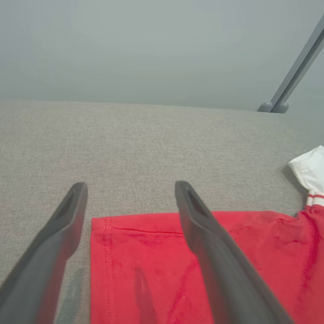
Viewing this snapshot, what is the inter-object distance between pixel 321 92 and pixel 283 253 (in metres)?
0.821

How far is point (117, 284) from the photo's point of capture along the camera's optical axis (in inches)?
6.55

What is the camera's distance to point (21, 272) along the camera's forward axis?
0.182 feet

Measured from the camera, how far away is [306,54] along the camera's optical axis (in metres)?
0.711

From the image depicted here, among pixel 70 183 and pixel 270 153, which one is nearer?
pixel 70 183

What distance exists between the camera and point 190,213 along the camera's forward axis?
0.087m

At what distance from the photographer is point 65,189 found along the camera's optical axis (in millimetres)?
220

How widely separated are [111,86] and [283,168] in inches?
20.42

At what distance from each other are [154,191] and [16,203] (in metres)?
0.139

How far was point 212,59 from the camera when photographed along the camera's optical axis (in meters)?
0.665

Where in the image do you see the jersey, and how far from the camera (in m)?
[153, 260], 0.183 m

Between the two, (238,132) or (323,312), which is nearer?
(323,312)

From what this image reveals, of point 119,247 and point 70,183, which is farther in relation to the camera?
point 70,183

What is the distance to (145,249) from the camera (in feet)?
0.617

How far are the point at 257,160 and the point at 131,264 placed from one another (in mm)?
227

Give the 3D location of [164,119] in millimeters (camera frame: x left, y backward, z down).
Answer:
(-3, -366, -69)

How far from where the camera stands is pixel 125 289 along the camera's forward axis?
16.5 centimetres

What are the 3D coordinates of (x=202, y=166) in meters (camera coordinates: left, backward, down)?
(-0.051, -0.288, 0.007)
